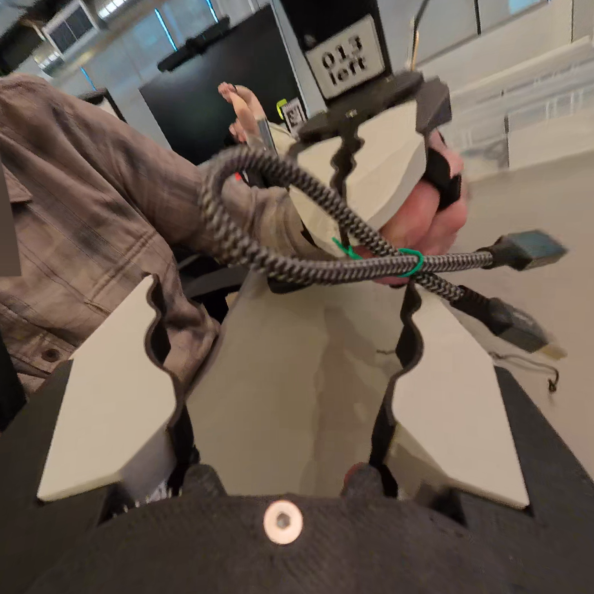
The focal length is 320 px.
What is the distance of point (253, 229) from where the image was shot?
1.488ft

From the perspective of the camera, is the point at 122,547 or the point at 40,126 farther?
the point at 40,126

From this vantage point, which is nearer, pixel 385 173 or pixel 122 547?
pixel 122 547

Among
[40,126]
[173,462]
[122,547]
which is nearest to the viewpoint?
[122,547]

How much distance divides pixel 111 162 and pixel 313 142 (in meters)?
0.285

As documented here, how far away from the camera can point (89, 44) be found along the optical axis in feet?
13.036

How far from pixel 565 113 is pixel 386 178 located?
46.8cm

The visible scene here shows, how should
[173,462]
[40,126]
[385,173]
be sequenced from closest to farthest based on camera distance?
[173,462] → [385,173] → [40,126]

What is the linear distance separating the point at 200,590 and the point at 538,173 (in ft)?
1.849

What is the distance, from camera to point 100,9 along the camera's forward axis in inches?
148.62

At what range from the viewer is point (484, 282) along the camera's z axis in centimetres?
30.8

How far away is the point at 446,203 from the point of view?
162mm

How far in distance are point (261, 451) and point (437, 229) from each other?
0.199m

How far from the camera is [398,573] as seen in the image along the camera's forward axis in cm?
4.4

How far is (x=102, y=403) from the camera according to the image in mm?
70

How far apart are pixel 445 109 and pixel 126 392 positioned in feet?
0.544

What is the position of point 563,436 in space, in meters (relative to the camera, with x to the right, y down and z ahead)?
(0.145, 0.077, 0.178)

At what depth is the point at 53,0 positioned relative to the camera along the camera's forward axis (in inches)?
147.99

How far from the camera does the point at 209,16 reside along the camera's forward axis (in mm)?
4229

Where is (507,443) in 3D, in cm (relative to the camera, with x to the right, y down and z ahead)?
(4.4, 3.1, 6.7)

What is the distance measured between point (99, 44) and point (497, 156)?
6.022 metres

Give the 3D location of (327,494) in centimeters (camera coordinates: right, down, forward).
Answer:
(1.8, 12.5, 19.7)
